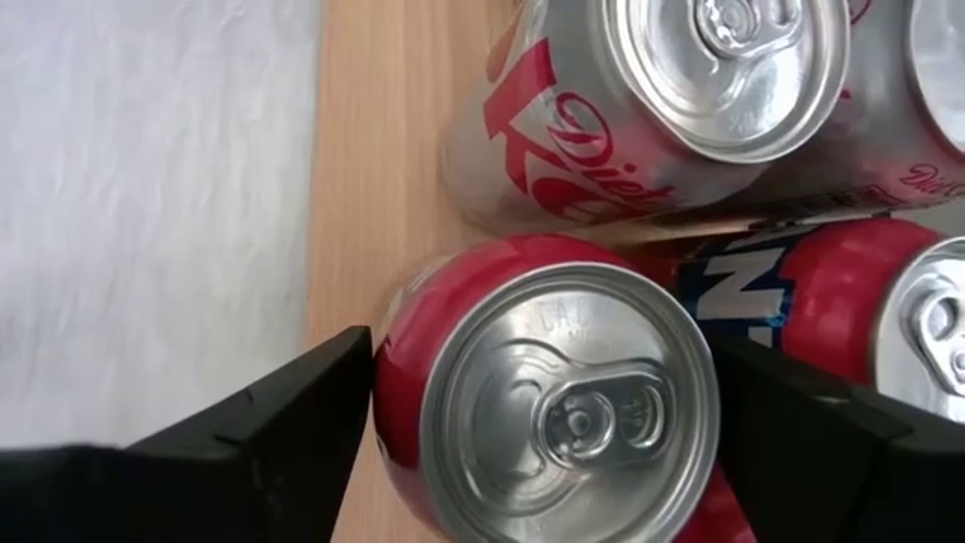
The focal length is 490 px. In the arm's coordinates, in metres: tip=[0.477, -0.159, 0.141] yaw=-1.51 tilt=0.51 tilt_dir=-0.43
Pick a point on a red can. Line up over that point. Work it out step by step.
Red can: at (546, 376)
Going straight down, the gripper lands at: (530, 355)
Error right in the picture ≈ -0.006 m, ignoring height (the point only appears right of the landing spot because of the viewpoint)
Error up in the picture ≈ -0.002 m
Picture right, in the arm's axes = (cos(yaw), sin(yaw)) = (cos(-1.51), sin(-1.51)) = (0.061, -0.998)
Picture up, in the arm's axes = (-sin(yaw), cos(yaw)) = (0.998, 0.061)
Move = error right × picture right + error up × picture up = -0.006 × (0.061, -0.998) + (-0.002) × (0.998, 0.061) = (-0.002, 0.006) m
New position = tip + move = (0.477, -0.159) + (-0.002, 0.006) = (0.475, -0.153) m
Length of the move = √((-0.002)² + 0.006²) = 0.006 m
Lined up to begin with (within 0.02 m)? 0.006 < 0.02, so yes
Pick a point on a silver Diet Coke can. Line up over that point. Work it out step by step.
Silver Diet Coke can: at (662, 104)
Going straight down, the gripper lands at: (530, 355)
Error right in the picture ≈ 0.019 m
Error up in the picture ≈ 0.050 m
Picture right, in the arm's axes = (cos(yaw), sin(yaw)) = (cos(-1.51), sin(-1.51)) = (0.061, -0.998)
Picture up, in the arm's axes = (-sin(yaw), cos(yaw)) = (0.998, 0.061)
Move = error right × picture right + error up × picture up = 0.019 × (0.061, -0.998) + 0.050 × (0.998, 0.061) = (0.051, -0.016) m
New position = tip + move = (0.477, -0.159) + (0.051, -0.016) = (0.528, -0.175) m
Length of the move = √(0.051² + (-0.016)²) = 0.053 m
Lined up to begin with (within 0.02 m)? 0.053 ≥ 0.02, so no
